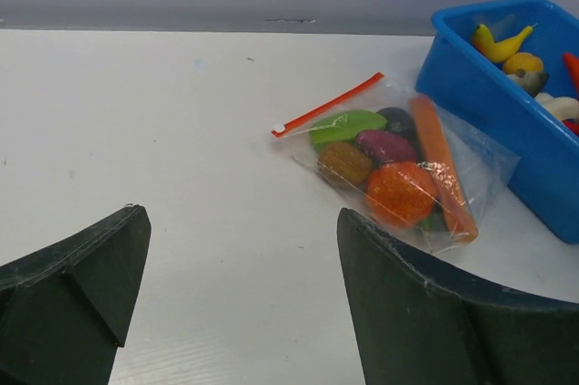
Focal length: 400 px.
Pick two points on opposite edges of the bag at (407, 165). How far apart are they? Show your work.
True size ~ 25.2 cm
Edges: (319, 107), (484, 215)
Size in the image = sqrt((484 - 319)**2 + (215 - 107)**2) = 197 px
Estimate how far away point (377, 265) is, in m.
0.098
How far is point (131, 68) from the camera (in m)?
0.564
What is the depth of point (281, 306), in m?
0.402
